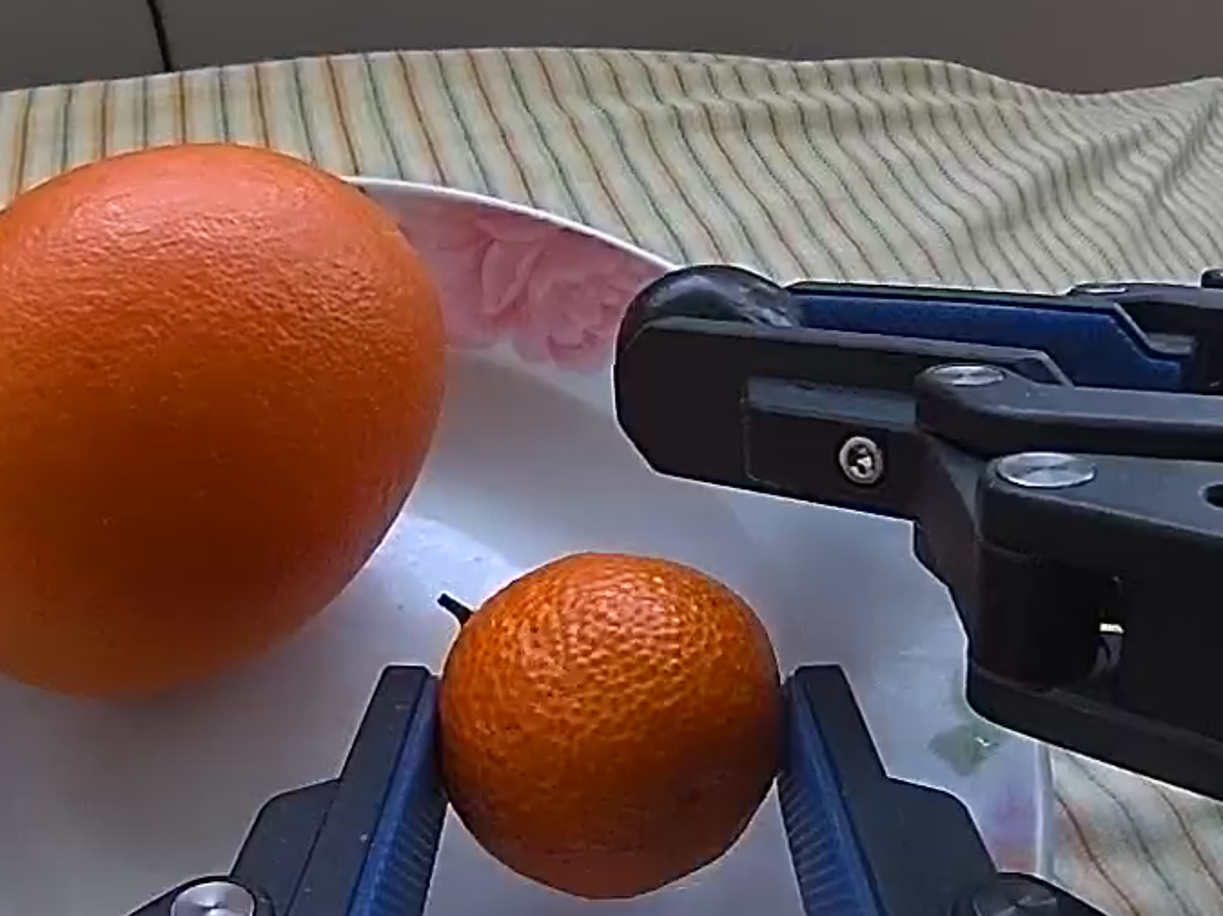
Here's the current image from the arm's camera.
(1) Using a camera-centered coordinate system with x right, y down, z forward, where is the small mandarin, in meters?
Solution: (0.000, 0.031, 0.102)
